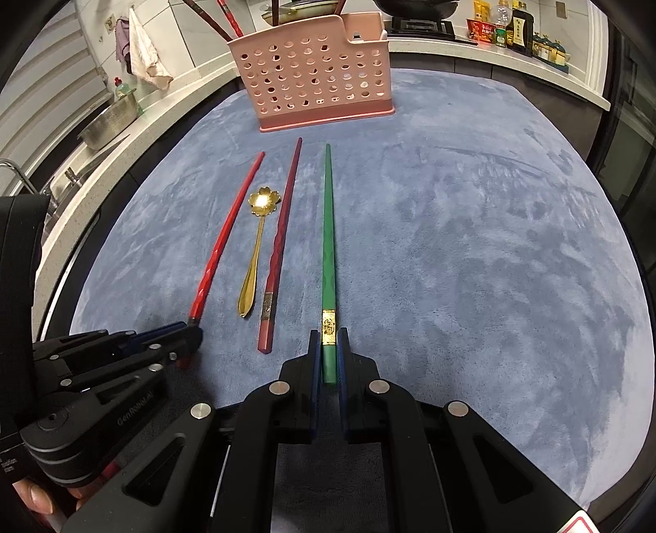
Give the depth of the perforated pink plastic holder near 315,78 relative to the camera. approximately 0.235 m
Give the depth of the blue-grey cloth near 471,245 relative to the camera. approximately 0.160 m
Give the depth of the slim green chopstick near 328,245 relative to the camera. approximately 0.174 m
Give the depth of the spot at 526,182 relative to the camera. approximately 0.181 m
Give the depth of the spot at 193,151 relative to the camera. approximately 0.336 m
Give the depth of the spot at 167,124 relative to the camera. approximately 0.412 m
